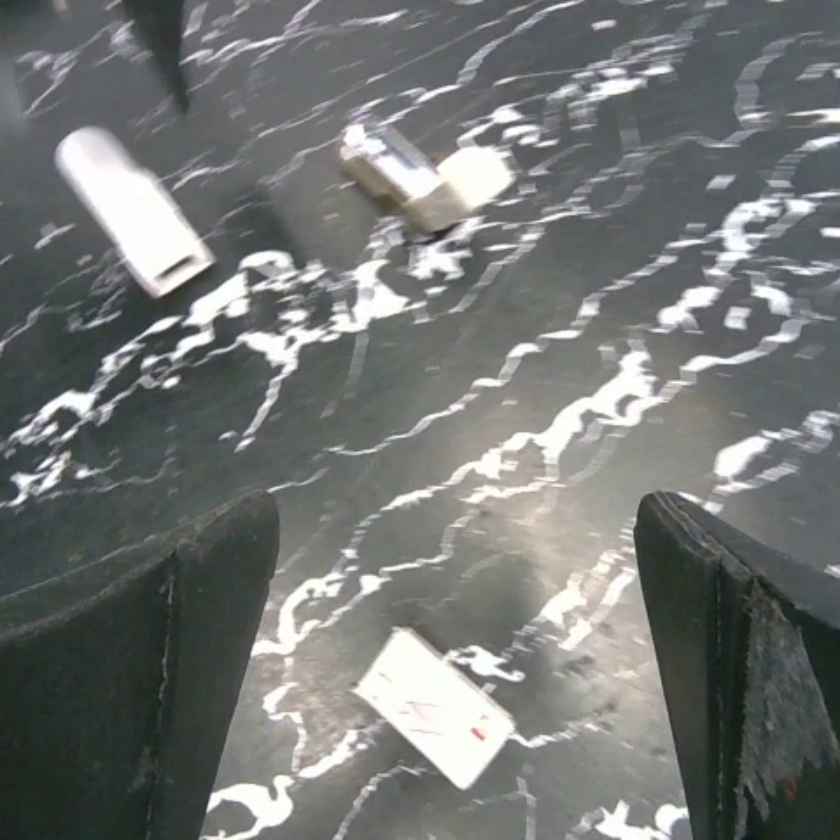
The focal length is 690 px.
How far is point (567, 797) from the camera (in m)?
0.27
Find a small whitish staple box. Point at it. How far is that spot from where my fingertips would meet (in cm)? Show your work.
Where the fingertips would meet: pixel (457, 504), depth ≈ 14.9 cm
Small whitish staple box: pixel (445, 716), depth ≈ 25.5 cm
Ahead = object depth - fingertip depth = 25.5 - 14.9 = 10.6 cm
Right of the fingertips ≈ -1.0 cm
Down from the fingertips ≈ 9.1 cm
Straight-line distance = sqrt(ahead^2 + right^2 + down^2) = sqrt(10.6^2 + (-1.0)^2 + 9.1^2) = 14.0 cm
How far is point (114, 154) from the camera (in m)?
0.28
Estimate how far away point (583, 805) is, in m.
0.27
